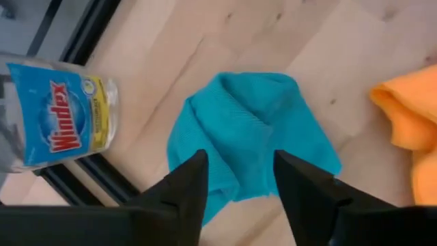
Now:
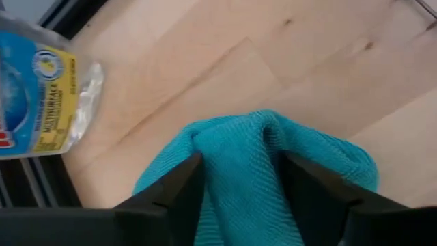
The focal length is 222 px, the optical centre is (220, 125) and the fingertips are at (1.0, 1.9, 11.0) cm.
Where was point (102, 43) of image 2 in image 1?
[109, 64]
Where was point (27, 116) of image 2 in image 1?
[85, 123]
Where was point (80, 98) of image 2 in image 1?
[109, 105]
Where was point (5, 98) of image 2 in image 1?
[74, 112]
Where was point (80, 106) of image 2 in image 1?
[110, 111]
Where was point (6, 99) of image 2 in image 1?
[74, 113]
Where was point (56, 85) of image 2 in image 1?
[96, 99]
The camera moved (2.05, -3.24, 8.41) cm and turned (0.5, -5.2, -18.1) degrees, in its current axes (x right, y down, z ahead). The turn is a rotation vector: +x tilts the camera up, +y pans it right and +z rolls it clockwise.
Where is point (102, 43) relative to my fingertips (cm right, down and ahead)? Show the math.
Match in image 1: (109, 64)
Lens distortion: small
With the camera's turn undone = (109, 64) rotated by (-0.5, 5.2, 18.1) degrees = (156, 41)
Disparity in x = 156 - 102 = 54 px
Pixels from centre = 156 - 220 = -64 px
Depth = (focal length · move right - pixels from centre · move ahead) / disparity = (222 · 2.05 - (-64) · 8.41) / 54 = (455.1 - (-538.24)) / 54 = 993.34 / 54 = 18.4 cm
Right of the camera ≈ -9.9 cm
Down from the camera ≈ -6.9 cm
Offset = (right, down, depth) - fingertips = (-9.9, -6.9, 18.4) - (1.0, 1.9, 11.0) = (-10.9, -8.8, 7.4) cm
If I closed now, would that point be between the fingertips? no
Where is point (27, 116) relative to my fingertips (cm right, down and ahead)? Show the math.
Match in image 1: (85, 123)
Lens distortion: small
With the camera's turn undone = (85, 123) rotated by (-0.5, 5.2, 18.1) degrees = (118, 88)
Disparity in x = 118 - 27 = 91 px
Pixels from centre = 118 - 220 = -102 px
Depth = (focal length · move right - pixels from centre · move ahead) / disparity = (222 · 2.05 - (-102) · 8.41) / 91 = (455.1 - (-857.82)) / 91 = 1312.92 / 91 = 14.4 cm
Right of the camera ≈ -12.7 cm
Down from the camera ≈ -0.6 cm
Offset = (right, down, depth) - fingertips = (-12.7, -0.6, 14.4) - (1.0, 1.9, 11.0) = (-13.7, -2.5, 3.4) cm
If I closed now, would that point be between the fingertips? no
